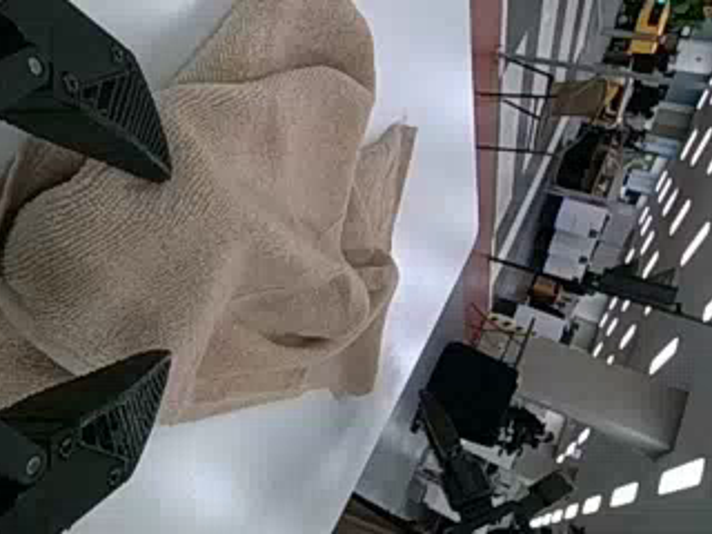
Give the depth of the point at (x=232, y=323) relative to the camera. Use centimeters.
Roughly 31.5 cm.

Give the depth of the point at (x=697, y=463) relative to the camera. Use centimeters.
Roughly 490.4 cm.

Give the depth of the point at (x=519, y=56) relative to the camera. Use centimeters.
Roughly 336.6 cm.

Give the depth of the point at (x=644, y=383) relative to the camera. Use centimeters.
Roughly 615.3 cm.

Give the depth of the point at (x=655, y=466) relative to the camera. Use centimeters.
Roughly 587.7 cm.

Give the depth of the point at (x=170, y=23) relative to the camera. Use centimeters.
Roughly 21.6 cm.

